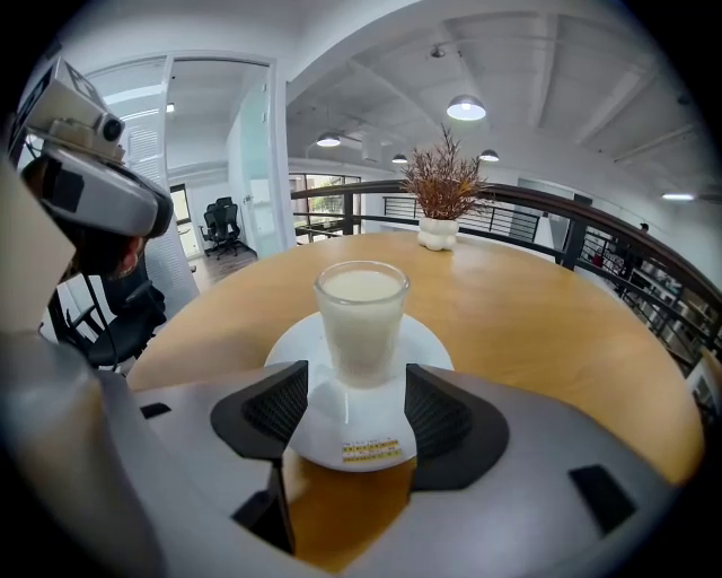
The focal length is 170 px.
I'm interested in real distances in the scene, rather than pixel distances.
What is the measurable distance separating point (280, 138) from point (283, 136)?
0.047m

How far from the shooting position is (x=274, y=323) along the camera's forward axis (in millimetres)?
182

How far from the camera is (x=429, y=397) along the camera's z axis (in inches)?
2.49

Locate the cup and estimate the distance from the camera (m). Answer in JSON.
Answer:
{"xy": [362, 321], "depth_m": 0.090}

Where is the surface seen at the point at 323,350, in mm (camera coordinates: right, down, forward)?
(-32, 59, 144)

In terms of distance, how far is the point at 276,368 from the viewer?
78mm

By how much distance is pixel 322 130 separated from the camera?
3.583 metres

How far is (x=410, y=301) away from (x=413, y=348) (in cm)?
8.2

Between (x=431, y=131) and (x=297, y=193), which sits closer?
(x=297, y=193)

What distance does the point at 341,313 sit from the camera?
91 millimetres

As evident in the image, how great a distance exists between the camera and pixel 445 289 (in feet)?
0.800

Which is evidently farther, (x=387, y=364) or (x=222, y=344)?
(x=222, y=344)

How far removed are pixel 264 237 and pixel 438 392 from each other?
7.804 ft

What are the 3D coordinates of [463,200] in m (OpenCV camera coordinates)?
(0.234, -0.189, 0.328)

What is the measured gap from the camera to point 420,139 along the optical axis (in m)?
4.328

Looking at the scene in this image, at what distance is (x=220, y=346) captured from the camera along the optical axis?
0.146 m

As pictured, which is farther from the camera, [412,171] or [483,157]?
[483,157]

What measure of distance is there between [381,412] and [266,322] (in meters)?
0.156

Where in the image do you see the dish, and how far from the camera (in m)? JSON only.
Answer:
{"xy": [429, 340], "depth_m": 0.151}
